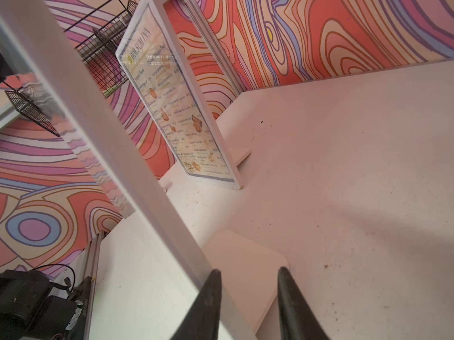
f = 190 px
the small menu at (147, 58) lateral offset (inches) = left: 7.3
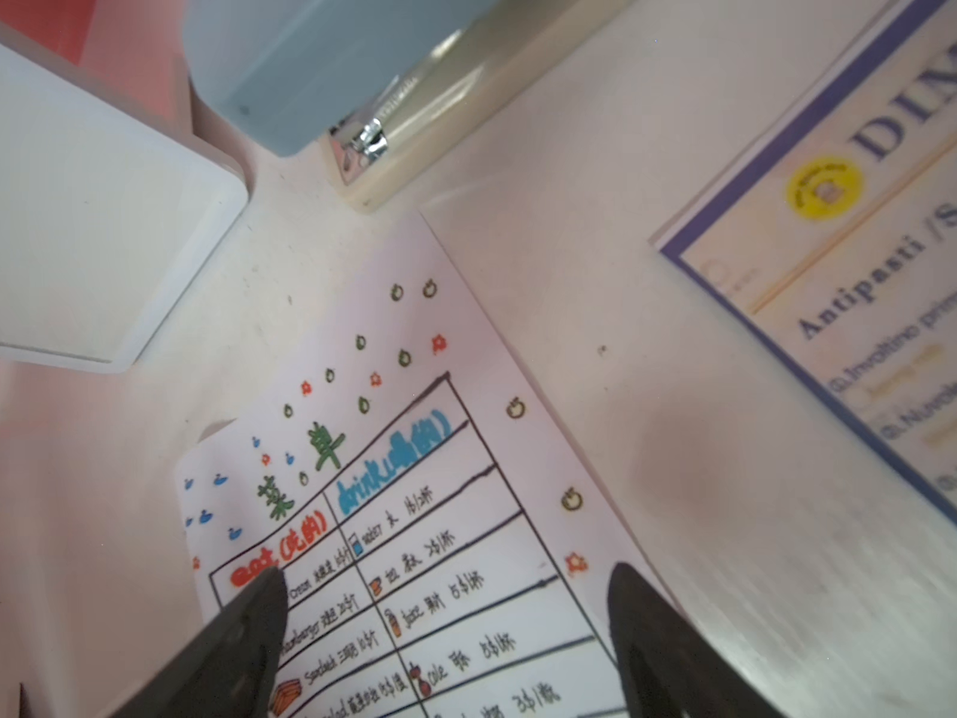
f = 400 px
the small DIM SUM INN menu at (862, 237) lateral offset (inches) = right: 3.6
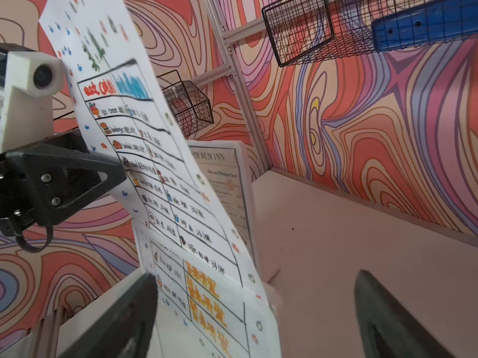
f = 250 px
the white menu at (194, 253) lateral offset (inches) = left: 2.0
